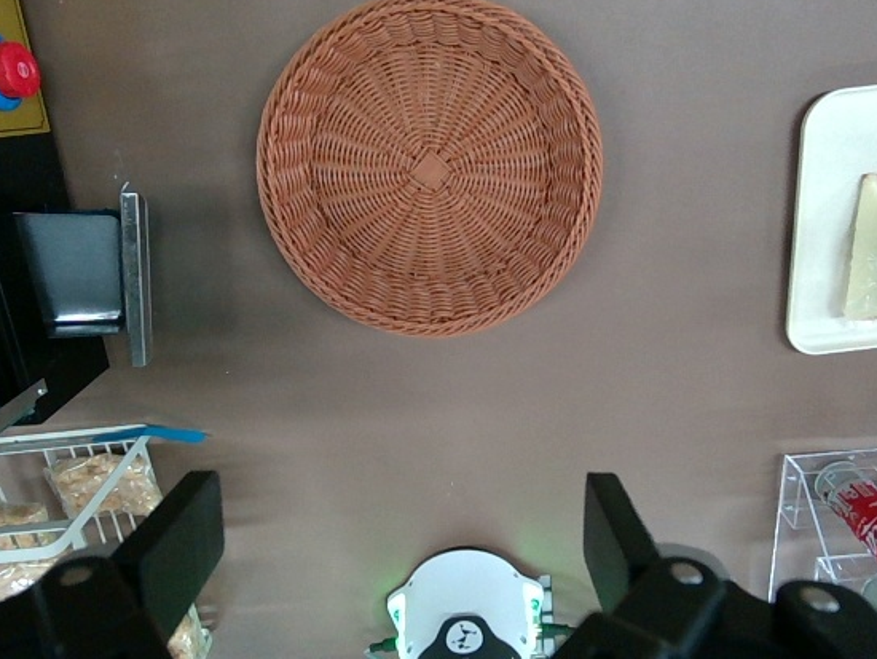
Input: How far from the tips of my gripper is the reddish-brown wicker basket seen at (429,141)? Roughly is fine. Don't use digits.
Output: Forty-three centimetres
